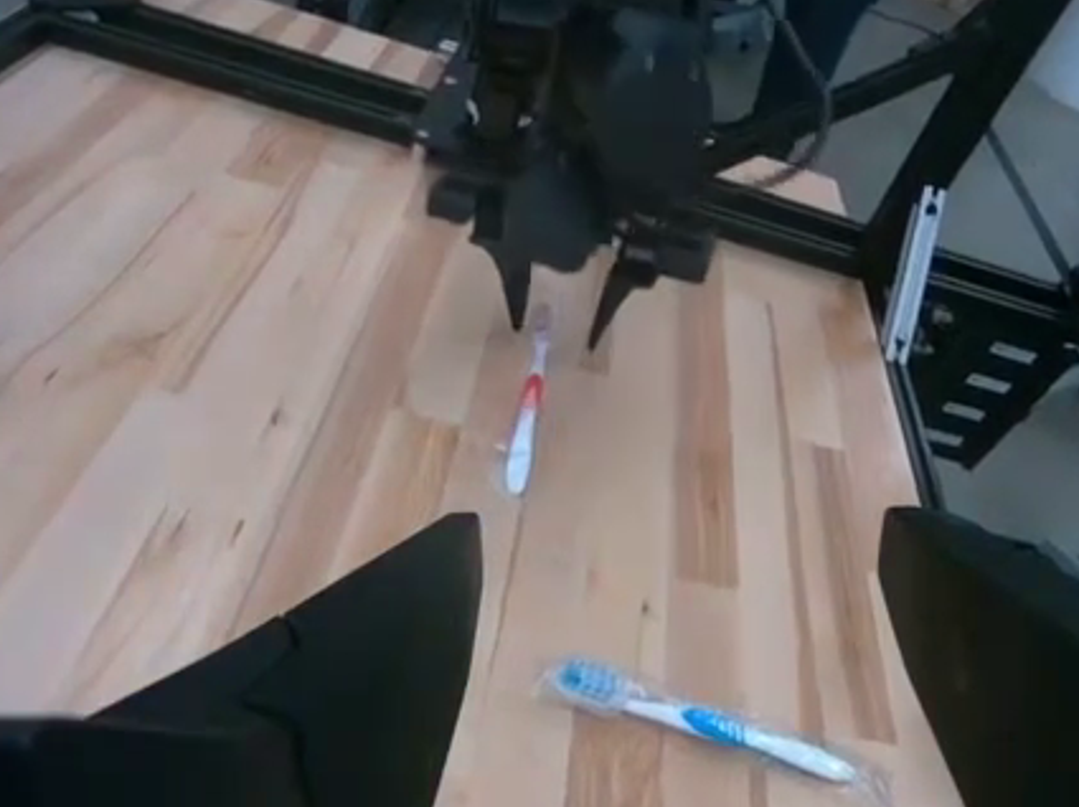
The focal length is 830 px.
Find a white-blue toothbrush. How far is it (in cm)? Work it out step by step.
Location: (587, 681)
Edge pixels: (554, 672), (862, 775)
Apparent size = sqrt((862 - 554)^2 + (775 - 672)^2) = 325 px
Actual size: about 16.6 cm
Depth = focal length * actual size / apparent size = 830 * 16.6 / 325 = 42.4 cm
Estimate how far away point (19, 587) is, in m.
0.361
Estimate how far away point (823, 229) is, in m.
0.780
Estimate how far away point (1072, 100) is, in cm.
407.0
